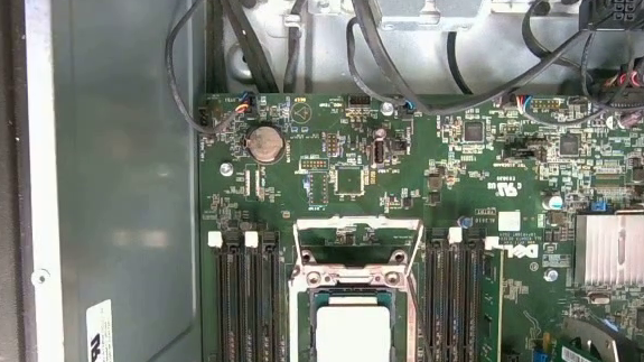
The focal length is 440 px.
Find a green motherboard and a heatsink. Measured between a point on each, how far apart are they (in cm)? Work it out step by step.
Green motherboard: at (501, 207), depth ≈ 27.0 cm
Heatsink: at (616, 249), depth ≈ 26.1 cm
Offset across the image ≈ 7.1 cm
Depth offset = 27.0 − 26.1 = 0.9 cm
Distance = √(offset across the image² + depth offset²) = √(7.1² + 0.9²) = 7.2 cm
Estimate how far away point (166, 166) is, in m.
0.22
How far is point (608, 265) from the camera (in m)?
0.26
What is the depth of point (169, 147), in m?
0.23
